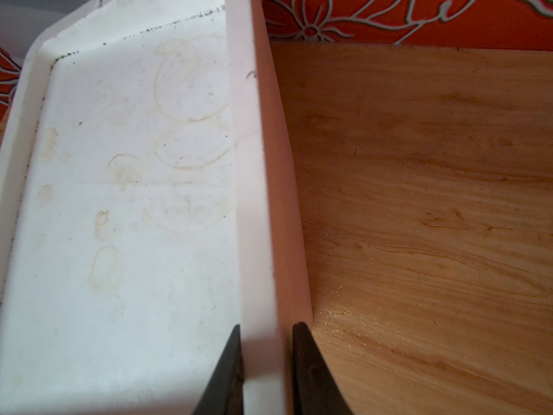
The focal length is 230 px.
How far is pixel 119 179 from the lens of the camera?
5.52 inches

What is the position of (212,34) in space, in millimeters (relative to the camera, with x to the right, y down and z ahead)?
(-44, -110, 157)

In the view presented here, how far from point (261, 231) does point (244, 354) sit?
38 millimetres

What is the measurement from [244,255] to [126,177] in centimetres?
10.2

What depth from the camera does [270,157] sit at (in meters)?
0.099

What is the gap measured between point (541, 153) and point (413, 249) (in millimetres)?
216

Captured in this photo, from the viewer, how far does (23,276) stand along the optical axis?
0.137 meters

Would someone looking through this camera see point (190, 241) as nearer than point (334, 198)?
Yes

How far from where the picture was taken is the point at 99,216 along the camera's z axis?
13.6cm

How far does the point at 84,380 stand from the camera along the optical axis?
11.5 cm

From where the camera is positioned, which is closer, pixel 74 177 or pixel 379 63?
pixel 74 177

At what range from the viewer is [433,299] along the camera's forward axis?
0.312 m

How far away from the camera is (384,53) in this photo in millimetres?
409

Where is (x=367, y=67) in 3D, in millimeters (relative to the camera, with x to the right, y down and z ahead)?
(158, -228, 409)

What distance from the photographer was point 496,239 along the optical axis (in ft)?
1.038

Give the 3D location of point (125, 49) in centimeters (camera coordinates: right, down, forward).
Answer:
(-11.2, -10.9, 16.9)

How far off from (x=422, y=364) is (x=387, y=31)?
0.481 m

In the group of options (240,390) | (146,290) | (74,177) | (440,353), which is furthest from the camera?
(440,353)

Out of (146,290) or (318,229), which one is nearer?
(146,290)

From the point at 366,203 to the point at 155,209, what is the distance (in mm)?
303

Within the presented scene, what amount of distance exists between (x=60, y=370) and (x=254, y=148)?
14.5 cm

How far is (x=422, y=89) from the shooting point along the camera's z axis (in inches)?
15.08

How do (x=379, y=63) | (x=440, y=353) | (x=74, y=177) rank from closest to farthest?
(x=74, y=177) → (x=440, y=353) → (x=379, y=63)
